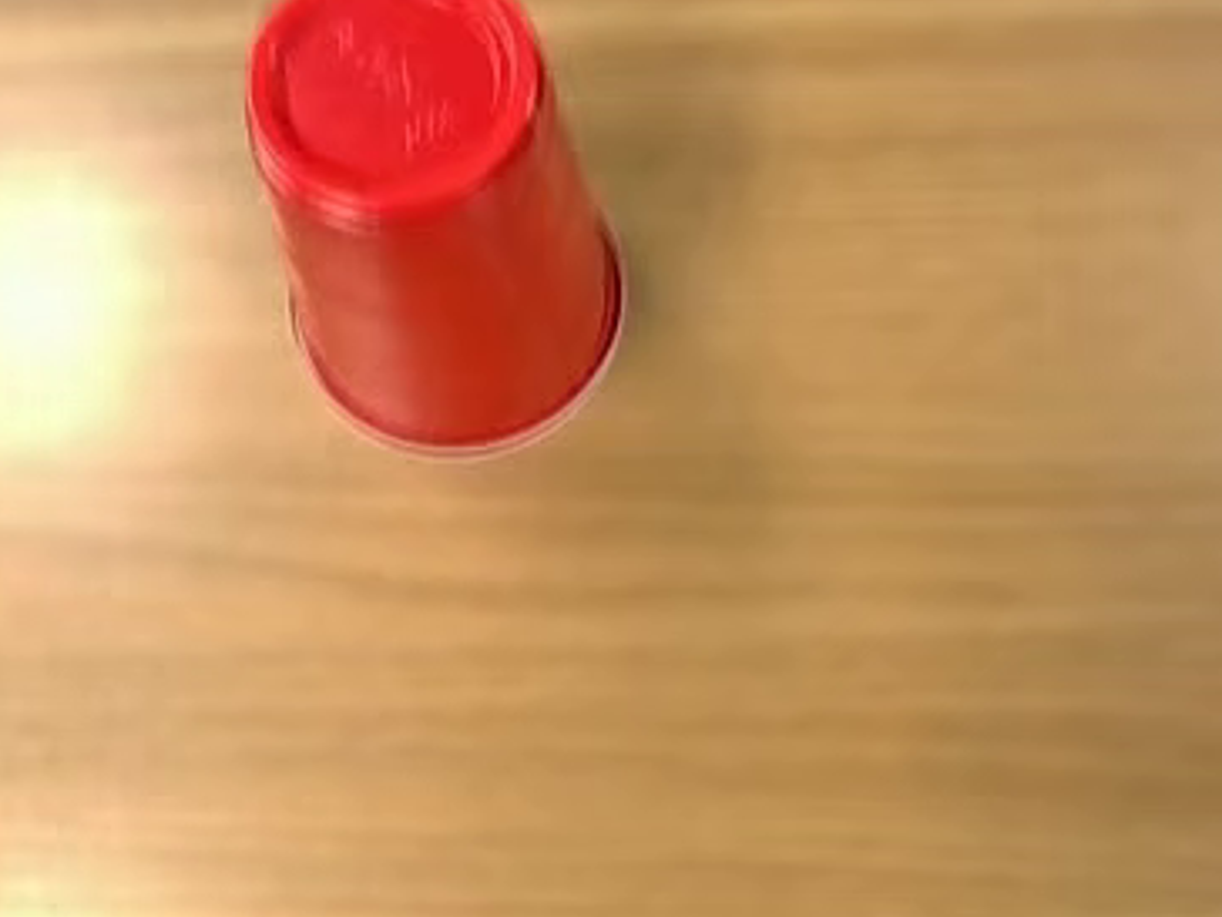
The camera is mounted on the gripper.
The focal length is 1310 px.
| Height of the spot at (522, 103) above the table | 11.4 centimeters |
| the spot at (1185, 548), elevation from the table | 0.0 centimeters |
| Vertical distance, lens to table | 35.6 centimeters |
